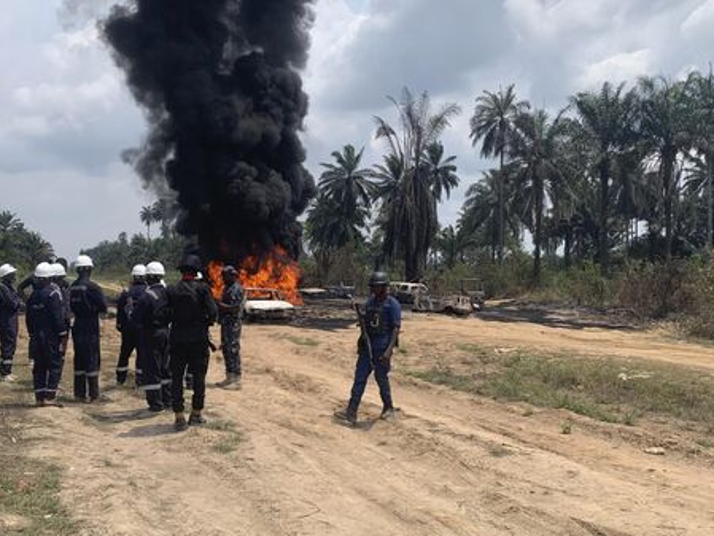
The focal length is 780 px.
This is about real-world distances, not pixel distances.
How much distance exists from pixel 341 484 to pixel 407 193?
34.8 m

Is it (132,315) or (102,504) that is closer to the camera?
(102,504)

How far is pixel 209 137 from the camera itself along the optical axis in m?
30.0

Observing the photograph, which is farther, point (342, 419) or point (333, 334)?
point (333, 334)

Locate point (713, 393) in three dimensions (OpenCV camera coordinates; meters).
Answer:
(4.52, 1.59, 9.90)

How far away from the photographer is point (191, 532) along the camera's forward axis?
4848 mm

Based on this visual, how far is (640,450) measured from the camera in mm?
7708

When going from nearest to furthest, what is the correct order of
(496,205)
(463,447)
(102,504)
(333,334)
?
(102,504)
(463,447)
(333,334)
(496,205)

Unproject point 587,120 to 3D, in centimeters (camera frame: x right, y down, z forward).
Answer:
(1423, -913, 4804)

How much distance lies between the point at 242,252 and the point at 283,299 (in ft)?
16.1

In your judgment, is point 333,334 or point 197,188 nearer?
point 333,334

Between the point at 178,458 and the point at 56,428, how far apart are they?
1841mm

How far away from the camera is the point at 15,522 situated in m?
4.89

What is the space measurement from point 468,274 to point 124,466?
38.6 meters

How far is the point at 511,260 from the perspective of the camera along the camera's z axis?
156ft

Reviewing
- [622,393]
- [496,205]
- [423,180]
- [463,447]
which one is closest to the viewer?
[463,447]

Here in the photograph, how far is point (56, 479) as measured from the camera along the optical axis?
5.85m

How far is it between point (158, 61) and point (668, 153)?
1180 inches

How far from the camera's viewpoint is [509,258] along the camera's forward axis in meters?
48.6

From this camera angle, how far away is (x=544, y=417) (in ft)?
30.4

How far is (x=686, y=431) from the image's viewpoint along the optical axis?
8534 mm

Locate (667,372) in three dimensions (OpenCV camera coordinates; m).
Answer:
(4.61, 1.56, 11.58)

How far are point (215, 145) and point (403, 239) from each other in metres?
13.6
